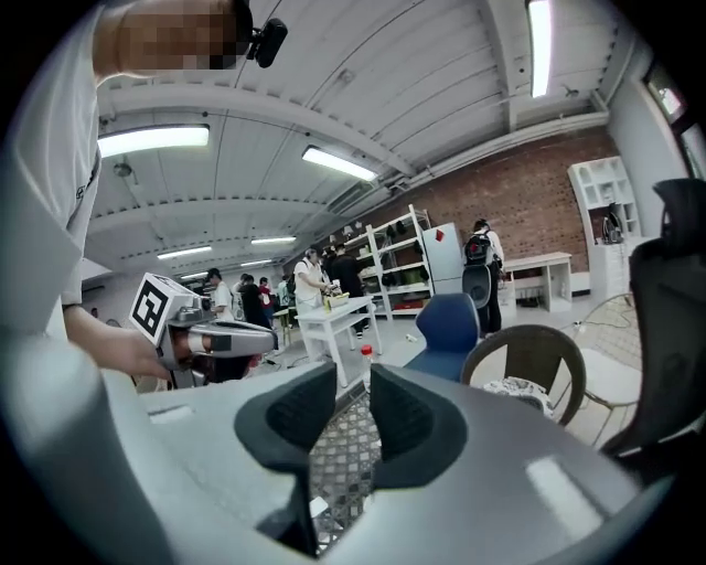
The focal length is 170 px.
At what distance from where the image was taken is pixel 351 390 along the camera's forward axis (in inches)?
23.06

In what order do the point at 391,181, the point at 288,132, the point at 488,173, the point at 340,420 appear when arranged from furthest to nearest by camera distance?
the point at 391,181
the point at 488,173
the point at 288,132
the point at 340,420

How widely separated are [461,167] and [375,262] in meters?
2.419

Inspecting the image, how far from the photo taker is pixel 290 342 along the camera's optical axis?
3.083 metres

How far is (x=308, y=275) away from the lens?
81.18 inches

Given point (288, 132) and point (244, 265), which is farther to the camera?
point (244, 265)

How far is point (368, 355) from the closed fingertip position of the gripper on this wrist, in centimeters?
37.4

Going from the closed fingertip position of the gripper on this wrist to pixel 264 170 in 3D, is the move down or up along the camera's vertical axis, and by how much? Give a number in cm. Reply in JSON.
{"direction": "up", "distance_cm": 163.9}

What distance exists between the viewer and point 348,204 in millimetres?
3453

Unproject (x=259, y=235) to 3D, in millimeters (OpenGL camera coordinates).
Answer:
(-2564, 1202, -3991)

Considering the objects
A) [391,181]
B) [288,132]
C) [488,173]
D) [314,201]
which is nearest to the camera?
[288,132]

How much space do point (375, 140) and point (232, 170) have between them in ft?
6.688

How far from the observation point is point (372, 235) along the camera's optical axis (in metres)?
3.199

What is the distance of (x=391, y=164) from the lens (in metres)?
2.318

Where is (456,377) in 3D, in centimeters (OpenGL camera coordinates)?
(54.6, -53.0, -74.3)

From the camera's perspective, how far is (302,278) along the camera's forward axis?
2.027 m

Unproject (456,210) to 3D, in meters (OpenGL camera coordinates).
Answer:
(1.820, 1.274, -2.601)

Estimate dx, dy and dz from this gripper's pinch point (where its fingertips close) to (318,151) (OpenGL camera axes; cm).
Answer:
(-40.2, 146.1, -141.2)

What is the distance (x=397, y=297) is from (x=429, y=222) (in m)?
1.699

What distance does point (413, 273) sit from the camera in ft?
9.718

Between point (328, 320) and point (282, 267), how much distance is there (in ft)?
13.299

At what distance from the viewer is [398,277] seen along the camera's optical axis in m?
3.229

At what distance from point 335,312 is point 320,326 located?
1.344ft

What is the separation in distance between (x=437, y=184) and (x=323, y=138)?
2196 millimetres

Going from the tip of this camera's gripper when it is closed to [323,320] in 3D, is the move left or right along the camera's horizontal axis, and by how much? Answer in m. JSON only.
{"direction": "left", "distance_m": 0.286}

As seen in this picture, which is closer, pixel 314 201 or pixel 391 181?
pixel 391 181

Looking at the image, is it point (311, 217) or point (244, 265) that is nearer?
point (311, 217)
